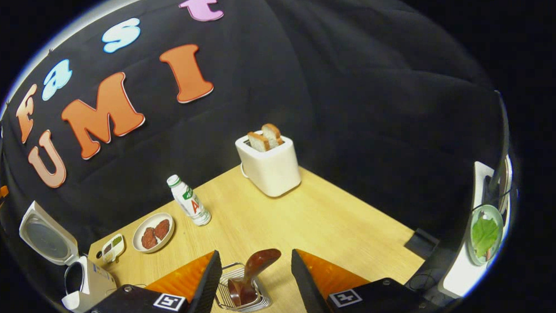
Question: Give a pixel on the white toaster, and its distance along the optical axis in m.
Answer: [269, 163], 0.444 meters

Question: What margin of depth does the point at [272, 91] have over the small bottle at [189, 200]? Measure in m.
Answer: 0.402

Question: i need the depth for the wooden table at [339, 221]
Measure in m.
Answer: 0.372

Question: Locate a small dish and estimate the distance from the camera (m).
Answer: [113, 246], 0.392 meters

